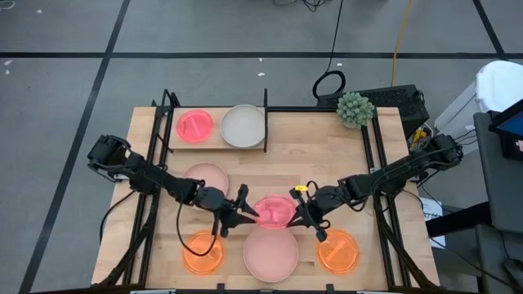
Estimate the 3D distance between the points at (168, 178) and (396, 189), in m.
0.75
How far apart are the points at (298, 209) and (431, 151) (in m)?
0.41
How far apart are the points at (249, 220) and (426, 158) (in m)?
0.55
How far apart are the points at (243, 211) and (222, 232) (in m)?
0.10
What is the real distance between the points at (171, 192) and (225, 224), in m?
0.19
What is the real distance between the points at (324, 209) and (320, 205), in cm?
1.6
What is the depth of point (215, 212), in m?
0.81
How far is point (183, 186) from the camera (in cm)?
78.0
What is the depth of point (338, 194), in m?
0.69
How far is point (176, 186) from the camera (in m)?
0.77
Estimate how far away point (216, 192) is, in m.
0.74
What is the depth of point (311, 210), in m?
0.74
